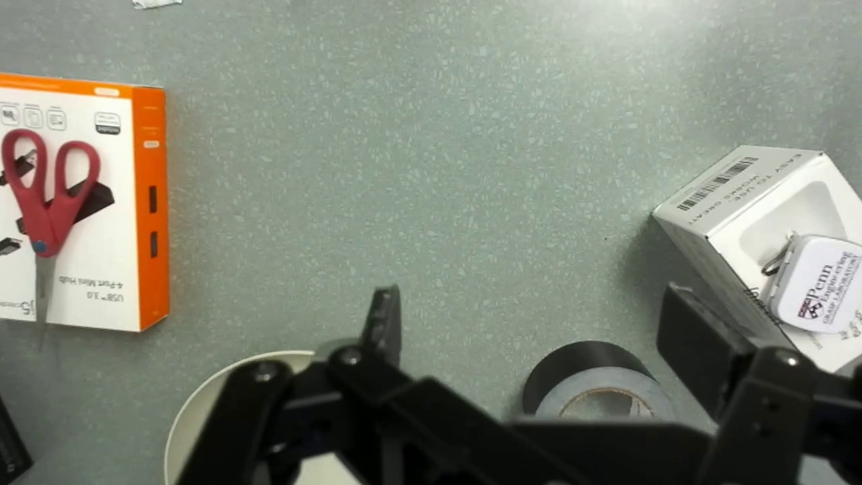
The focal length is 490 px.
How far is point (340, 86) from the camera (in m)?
0.40
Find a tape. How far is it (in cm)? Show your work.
Pixel: (590, 382)
Edges: (527, 379), (655, 380)
Size in pixels = √((655 - 527)² + (380 - 379)²) = 128 px
True size ≈ 10.1 cm
Distance = focal length × true size / size in pixels = 490 × 10.1 / 128 = 38.7 cm
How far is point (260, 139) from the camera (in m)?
0.41
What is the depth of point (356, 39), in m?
0.39
